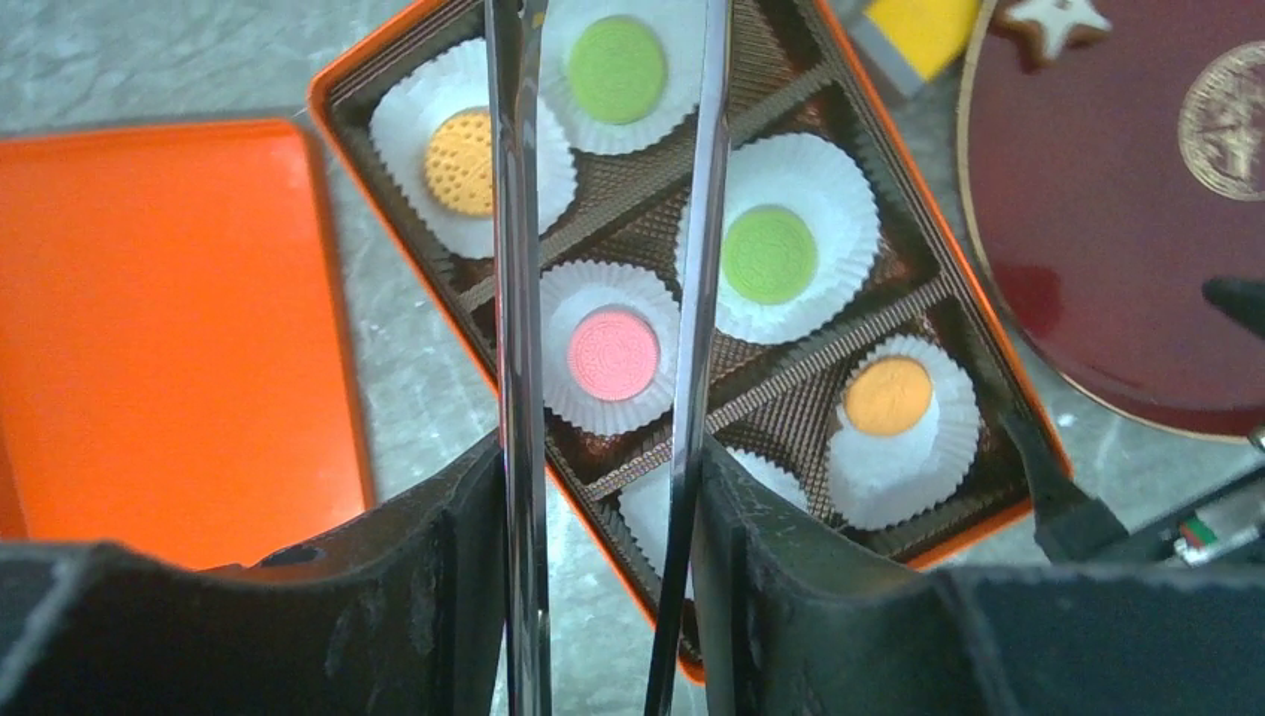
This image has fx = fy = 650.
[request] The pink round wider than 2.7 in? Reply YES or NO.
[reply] NO
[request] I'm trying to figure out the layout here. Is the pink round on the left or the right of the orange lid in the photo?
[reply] right
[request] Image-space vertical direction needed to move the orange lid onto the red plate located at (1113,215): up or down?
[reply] up
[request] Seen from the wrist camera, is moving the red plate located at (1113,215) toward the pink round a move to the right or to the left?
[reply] left
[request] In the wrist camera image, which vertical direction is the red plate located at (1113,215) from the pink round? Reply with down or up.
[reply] up
